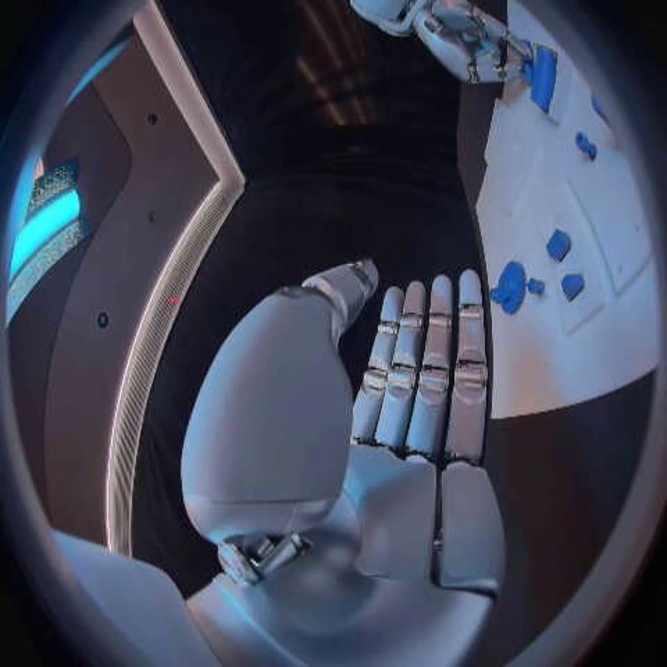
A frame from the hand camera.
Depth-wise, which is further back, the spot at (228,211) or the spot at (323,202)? the spot at (228,211)
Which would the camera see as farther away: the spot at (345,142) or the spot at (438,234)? the spot at (345,142)
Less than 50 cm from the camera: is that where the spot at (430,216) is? no
